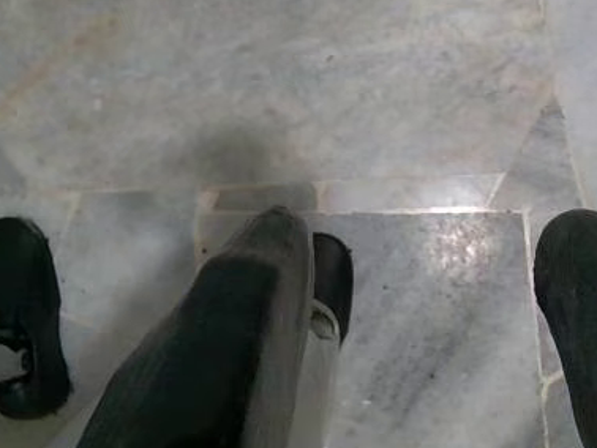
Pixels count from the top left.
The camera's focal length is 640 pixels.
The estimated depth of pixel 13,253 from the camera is 65.1 cm.
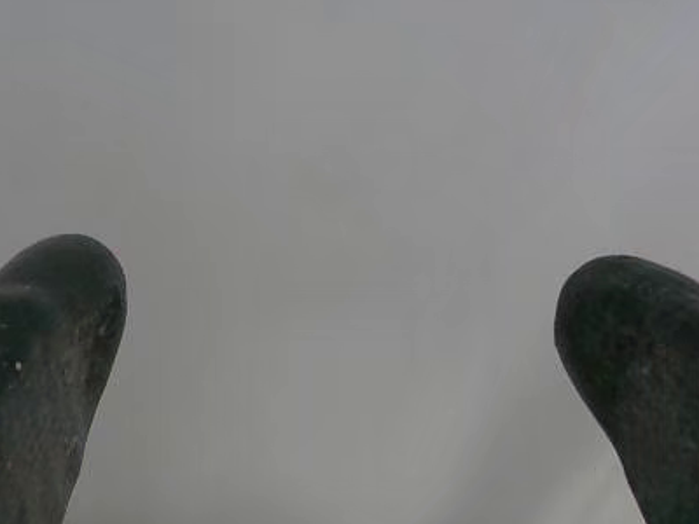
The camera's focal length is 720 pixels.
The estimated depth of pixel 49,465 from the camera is 7.4 cm.
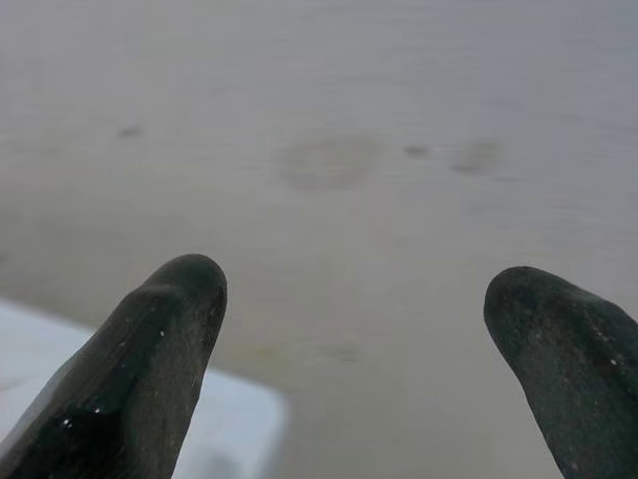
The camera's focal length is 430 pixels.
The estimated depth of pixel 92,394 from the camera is 5.7 cm.
